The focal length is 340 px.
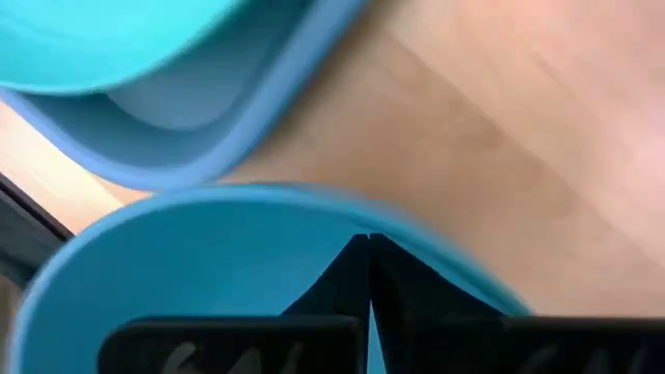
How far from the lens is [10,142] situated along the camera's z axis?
17.7 cm

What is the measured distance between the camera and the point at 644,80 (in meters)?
0.094

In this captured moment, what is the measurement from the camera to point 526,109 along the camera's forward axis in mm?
105

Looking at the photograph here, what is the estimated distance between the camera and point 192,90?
129mm

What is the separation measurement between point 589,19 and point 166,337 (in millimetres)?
123

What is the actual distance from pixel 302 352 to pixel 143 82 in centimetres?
13.6

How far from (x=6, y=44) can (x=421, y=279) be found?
165 millimetres

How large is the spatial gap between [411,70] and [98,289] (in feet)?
0.469

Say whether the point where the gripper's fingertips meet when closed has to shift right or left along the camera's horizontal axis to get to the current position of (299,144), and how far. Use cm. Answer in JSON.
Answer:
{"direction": "left", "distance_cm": 2.4}

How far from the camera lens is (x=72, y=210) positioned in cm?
17.8

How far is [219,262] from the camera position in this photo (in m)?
0.139

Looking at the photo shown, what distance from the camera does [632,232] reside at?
10.6 cm

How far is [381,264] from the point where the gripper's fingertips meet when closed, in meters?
0.026

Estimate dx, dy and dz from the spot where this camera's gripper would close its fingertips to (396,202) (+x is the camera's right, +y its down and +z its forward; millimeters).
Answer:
(13, -13, 19)

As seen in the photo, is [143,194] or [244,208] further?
[143,194]

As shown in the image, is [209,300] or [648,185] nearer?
[648,185]

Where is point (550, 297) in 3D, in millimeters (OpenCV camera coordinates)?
(79, 40, 121)

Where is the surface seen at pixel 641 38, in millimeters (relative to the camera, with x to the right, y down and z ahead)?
(84, -41, 91)

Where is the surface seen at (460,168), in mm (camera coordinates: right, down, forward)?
(44, -7, 117)

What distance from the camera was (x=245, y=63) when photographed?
12.0 centimetres

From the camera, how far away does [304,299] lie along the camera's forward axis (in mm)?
64

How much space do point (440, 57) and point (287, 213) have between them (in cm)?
7.5

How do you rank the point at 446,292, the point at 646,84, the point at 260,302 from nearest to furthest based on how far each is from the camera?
the point at 446,292, the point at 646,84, the point at 260,302

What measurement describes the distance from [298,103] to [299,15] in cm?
3.0

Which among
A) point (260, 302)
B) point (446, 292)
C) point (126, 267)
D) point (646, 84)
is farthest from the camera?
point (260, 302)

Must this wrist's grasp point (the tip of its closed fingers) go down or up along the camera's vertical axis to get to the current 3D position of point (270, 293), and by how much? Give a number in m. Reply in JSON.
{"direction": "down", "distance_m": 0.028}

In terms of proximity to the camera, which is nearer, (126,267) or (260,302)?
(126,267)
